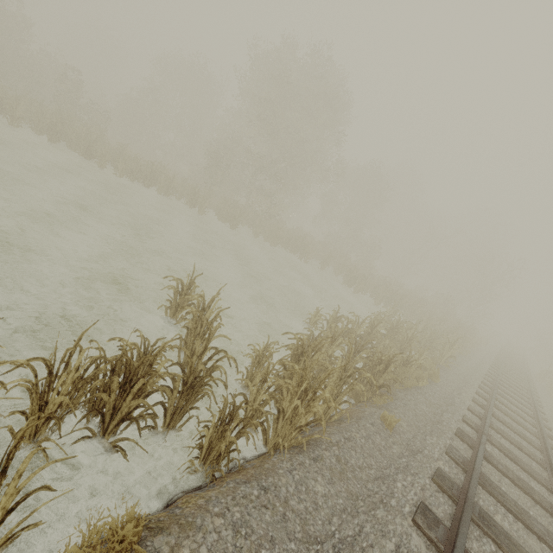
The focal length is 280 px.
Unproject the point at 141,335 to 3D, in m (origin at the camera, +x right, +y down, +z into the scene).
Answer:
(-2.05, 0.90, 4.20)

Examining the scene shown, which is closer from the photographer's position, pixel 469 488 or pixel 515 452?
pixel 469 488

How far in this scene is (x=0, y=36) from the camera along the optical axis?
23.7m

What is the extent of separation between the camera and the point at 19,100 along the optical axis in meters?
15.8

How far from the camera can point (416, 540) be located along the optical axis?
339 cm

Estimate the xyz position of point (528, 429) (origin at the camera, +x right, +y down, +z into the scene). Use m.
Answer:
(8.38, 5.07, 9.20)

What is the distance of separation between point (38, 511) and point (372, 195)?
34.2 m

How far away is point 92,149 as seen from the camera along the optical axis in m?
17.0

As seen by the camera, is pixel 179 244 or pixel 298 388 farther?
pixel 179 244

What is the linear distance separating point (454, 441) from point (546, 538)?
1786mm

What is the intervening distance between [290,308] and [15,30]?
34.1 m

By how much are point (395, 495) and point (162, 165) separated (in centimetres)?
2148

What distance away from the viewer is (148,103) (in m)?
29.8

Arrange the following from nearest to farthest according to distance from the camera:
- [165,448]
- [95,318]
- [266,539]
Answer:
[266,539] < [165,448] < [95,318]

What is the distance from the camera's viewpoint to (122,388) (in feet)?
10.5

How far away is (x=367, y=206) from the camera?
103ft

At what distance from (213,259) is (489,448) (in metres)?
11.3

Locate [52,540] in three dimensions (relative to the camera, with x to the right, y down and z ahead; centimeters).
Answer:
(-218, 257, 269)

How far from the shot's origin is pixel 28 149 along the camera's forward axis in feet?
47.9

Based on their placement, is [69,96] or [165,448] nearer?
[165,448]

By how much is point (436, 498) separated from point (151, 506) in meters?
4.09

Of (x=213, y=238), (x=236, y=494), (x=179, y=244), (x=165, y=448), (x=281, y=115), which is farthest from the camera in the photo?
(x=281, y=115)

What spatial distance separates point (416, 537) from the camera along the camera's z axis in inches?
134
